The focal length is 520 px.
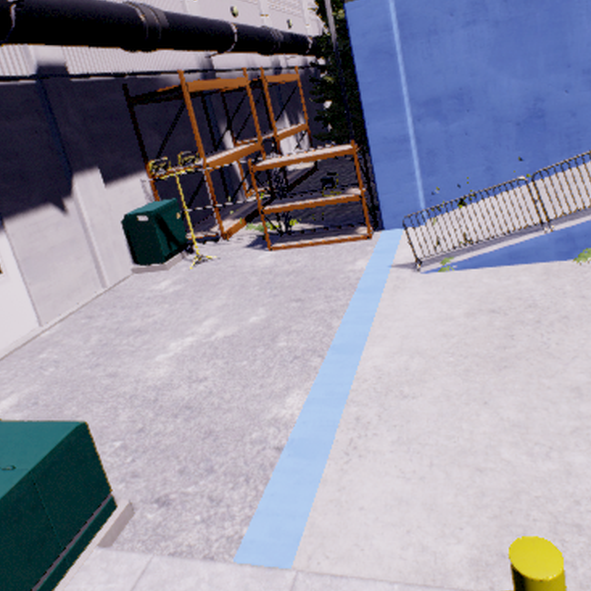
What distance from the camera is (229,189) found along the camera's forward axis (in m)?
19.2

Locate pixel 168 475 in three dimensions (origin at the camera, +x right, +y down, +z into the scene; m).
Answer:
(-1.33, 1.83, 5.57)

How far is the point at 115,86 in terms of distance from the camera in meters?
13.3

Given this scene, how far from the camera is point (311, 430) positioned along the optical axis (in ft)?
18.6

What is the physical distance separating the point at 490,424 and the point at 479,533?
1.30 metres

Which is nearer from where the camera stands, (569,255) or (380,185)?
(569,255)

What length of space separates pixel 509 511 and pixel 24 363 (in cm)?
824

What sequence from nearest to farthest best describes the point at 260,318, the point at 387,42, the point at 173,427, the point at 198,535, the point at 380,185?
the point at 198,535 < the point at 173,427 < the point at 260,318 < the point at 387,42 < the point at 380,185

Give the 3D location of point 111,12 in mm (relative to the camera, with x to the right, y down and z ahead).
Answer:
(-4179, -6457, 10956)

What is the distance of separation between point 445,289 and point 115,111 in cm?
1003

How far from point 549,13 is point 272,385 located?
29.8ft

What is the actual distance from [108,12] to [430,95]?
744cm

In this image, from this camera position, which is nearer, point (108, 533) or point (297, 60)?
point (108, 533)

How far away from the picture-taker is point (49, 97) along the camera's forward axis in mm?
10884

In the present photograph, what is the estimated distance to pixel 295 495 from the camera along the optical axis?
16.0 ft

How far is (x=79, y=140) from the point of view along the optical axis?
11.7 metres

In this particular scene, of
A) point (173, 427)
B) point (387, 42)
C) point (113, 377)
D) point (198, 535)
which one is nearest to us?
point (198, 535)

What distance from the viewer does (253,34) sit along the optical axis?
61.1ft

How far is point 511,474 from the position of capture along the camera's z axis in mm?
4567

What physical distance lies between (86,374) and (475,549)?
6361 mm

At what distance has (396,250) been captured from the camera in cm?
1053

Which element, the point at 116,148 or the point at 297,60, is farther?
the point at 297,60

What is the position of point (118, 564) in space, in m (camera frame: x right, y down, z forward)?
(-1.45, 2.16, 4.44)
